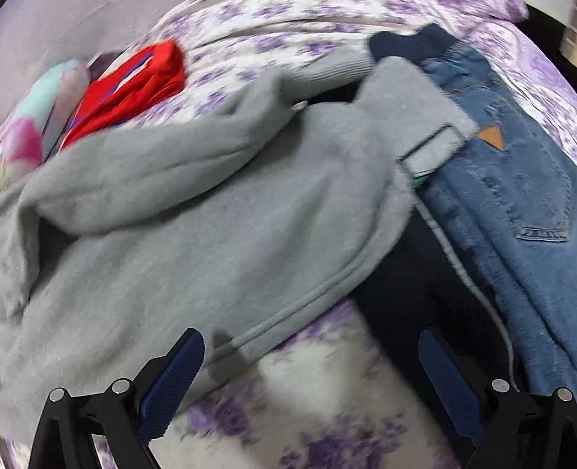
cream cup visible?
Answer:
No.
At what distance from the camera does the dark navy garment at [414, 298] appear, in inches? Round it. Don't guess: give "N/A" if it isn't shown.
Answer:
5 inches.
